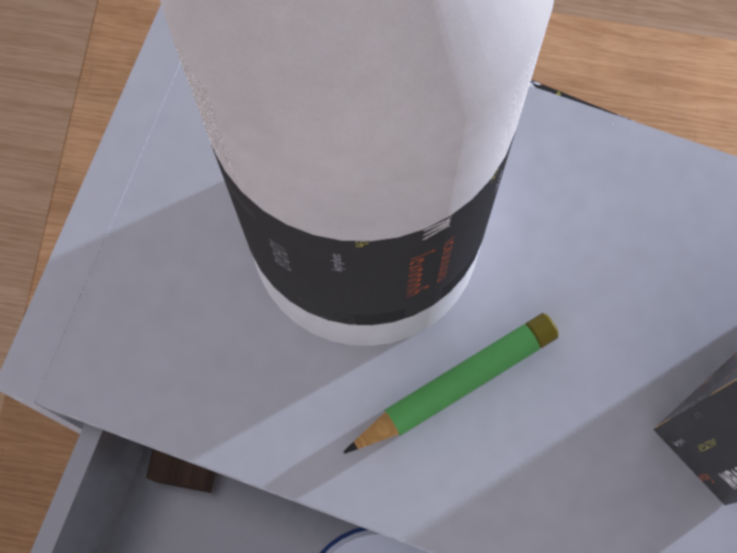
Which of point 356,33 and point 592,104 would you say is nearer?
point 356,33

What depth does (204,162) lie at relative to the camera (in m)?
0.524

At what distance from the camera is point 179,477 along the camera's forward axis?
0.603 meters

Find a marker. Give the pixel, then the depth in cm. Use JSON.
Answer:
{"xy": [460, 381], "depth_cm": 49.2}

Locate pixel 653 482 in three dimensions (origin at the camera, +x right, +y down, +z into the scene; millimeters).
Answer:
(106, 76, 494)

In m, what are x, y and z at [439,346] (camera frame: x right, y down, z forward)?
(0.027, 0.026, 0.506)

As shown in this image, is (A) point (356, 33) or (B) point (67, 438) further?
(B) point (67, 438)

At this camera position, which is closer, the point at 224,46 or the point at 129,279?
the point at 224,46

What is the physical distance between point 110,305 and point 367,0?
0.284 metres

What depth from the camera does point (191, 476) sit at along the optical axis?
603mm

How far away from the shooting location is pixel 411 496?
1.618ft

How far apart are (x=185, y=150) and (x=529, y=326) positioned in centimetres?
15.1

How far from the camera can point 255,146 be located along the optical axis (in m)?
0.300

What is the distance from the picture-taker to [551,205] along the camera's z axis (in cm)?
51.9

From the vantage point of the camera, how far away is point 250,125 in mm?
287

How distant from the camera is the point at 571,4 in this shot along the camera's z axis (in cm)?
210.3

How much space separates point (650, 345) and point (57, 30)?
1.749 metres

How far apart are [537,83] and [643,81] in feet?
0.311
